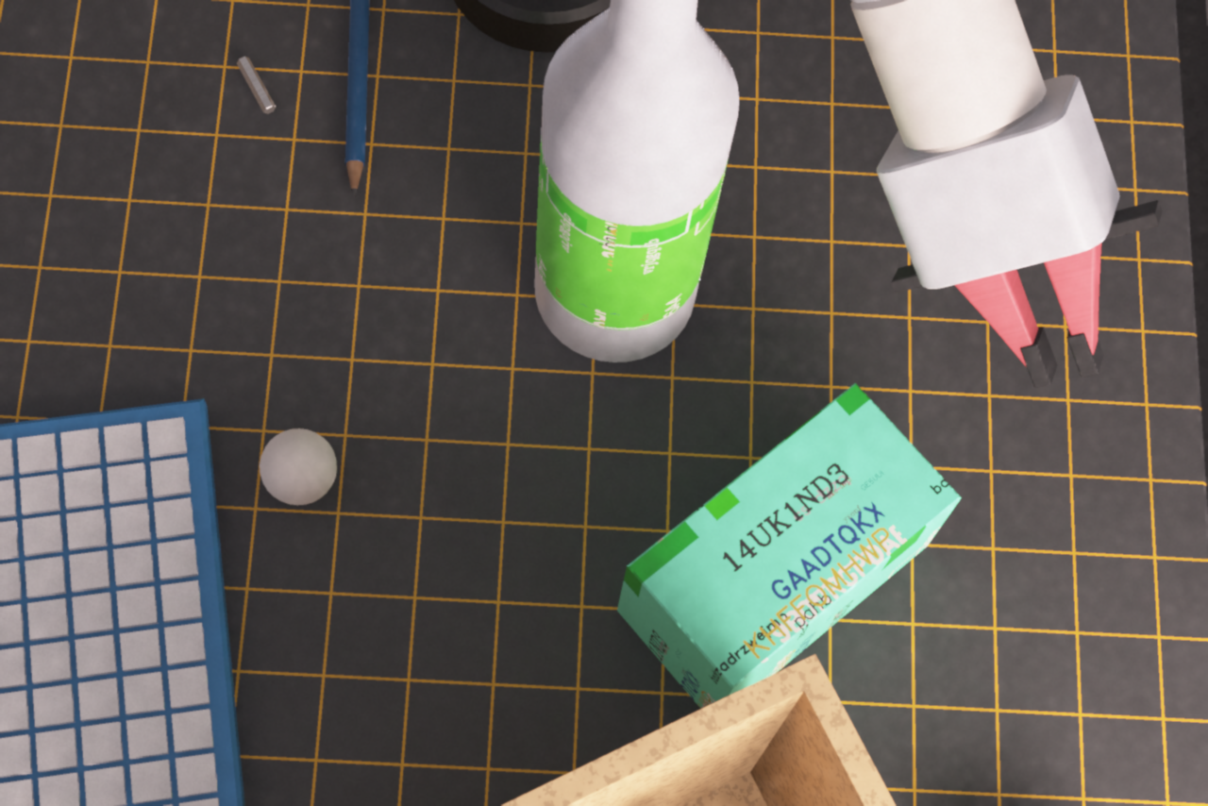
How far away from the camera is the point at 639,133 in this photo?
763 millimetres

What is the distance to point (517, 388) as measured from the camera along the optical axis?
3.114 ft

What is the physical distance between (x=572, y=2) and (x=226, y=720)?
0.37 m

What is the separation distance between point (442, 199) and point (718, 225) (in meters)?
0.13

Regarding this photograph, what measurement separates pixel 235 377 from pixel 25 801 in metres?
0.21

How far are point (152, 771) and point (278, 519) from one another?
0.13 metres

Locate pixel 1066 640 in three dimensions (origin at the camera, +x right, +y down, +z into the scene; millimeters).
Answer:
(207, 106, 921)

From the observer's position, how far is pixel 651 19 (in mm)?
712

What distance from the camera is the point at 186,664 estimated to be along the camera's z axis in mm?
883

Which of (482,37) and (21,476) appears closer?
(21,476)

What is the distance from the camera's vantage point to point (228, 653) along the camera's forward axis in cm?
89.0

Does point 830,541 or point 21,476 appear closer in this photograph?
point 830,541

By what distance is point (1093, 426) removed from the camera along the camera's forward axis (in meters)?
0.96

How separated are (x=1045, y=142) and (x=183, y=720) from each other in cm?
42.8

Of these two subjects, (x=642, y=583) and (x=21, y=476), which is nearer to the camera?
(x=642, y=583)

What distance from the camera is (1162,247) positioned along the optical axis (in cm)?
99.0

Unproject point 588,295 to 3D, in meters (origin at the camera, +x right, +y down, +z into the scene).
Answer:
(-0.007, -0.046, 0.890)

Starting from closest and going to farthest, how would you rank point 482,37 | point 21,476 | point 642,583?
point 642,583 < point 21,476 < point 482,37

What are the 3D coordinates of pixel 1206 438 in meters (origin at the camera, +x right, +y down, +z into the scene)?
(0.517, 0.030, 1.764)

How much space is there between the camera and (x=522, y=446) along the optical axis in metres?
0.94

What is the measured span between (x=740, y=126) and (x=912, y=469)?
0.22 metres

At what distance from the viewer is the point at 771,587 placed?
845 millimetres

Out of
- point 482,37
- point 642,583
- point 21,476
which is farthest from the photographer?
point 482,37
